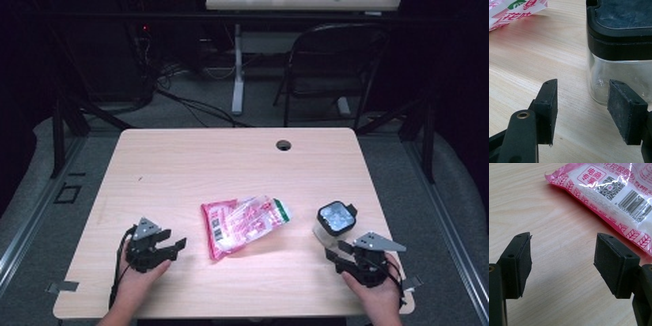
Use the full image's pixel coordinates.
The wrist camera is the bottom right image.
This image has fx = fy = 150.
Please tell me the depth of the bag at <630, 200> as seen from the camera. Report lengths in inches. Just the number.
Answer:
6.3
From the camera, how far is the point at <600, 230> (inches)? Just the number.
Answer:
6.8
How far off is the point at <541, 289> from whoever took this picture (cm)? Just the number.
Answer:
12.3
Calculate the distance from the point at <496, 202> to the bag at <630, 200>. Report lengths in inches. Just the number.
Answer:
5.8
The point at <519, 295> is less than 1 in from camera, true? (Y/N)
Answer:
N
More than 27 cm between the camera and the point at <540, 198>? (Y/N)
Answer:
N
